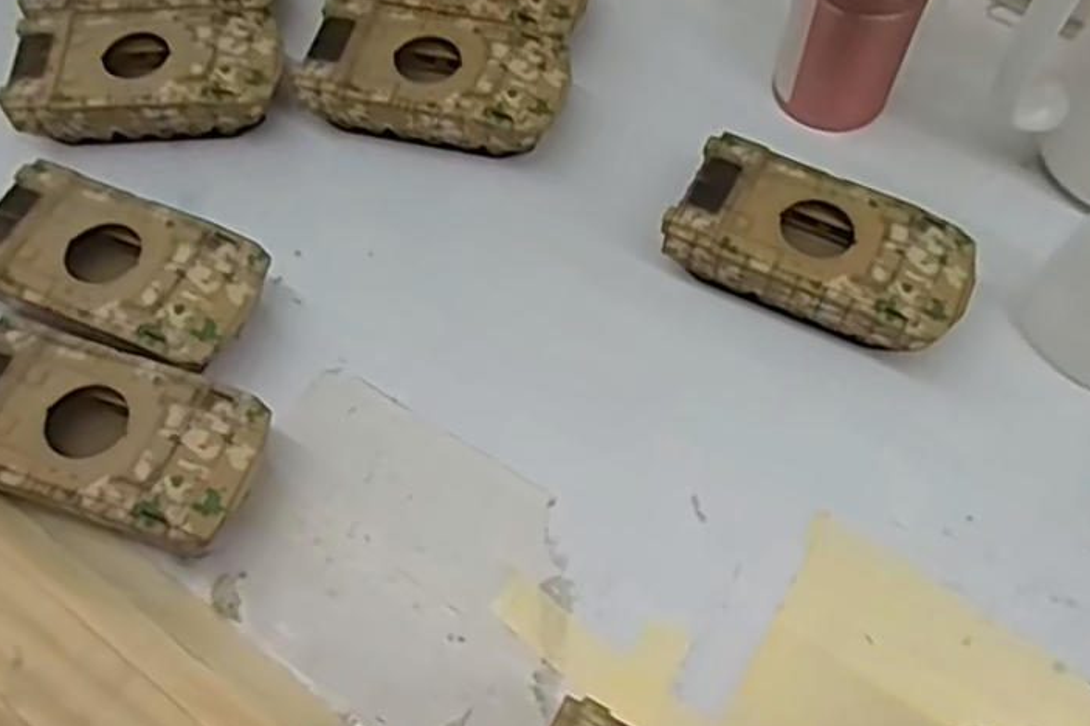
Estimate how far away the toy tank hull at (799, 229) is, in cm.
32.8
